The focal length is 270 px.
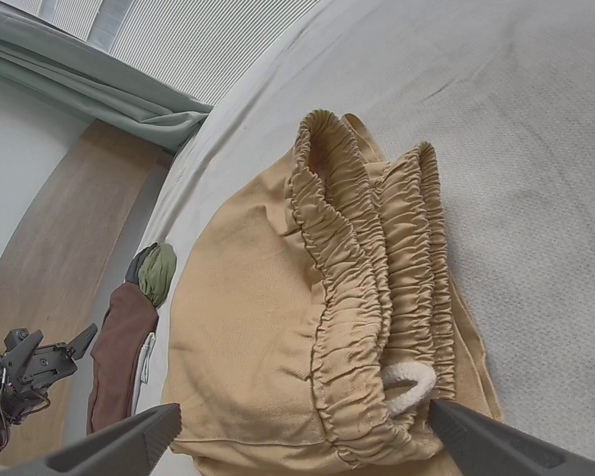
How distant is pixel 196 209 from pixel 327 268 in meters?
0.443

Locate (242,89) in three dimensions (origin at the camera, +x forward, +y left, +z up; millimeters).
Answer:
(827, 181, 491)

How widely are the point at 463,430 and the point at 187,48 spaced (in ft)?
4.496

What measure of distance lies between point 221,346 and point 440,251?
0.126 meters

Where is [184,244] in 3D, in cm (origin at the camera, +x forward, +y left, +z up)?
(47.4, 20.8, -0.9)

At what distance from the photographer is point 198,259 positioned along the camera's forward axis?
237mm

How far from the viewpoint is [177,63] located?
1.028 metres

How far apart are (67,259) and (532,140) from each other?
1192 millimetres

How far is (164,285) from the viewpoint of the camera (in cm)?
44.7

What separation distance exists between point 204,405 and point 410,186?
0.507 feet

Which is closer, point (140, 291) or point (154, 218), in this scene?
point (140, 291)

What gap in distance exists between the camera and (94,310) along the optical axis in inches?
31.19

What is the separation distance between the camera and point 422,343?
90mm

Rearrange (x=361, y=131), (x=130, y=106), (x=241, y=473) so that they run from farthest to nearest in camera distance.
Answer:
(x=130, y=106) → (x=361, y=131) → (x=241, y=473)

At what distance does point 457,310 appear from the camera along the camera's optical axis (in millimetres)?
99

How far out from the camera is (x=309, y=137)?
129 mm

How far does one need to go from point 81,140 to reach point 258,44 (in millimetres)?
891

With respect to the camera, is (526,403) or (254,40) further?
(254,40)

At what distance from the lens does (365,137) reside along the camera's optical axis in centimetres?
19.6

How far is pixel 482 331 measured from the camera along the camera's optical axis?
9.1 cm

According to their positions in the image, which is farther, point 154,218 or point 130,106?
point 130,106

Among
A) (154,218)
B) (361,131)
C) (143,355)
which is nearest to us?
(361,131)

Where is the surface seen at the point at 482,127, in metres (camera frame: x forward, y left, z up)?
(0.129, -0.104, 0.066)
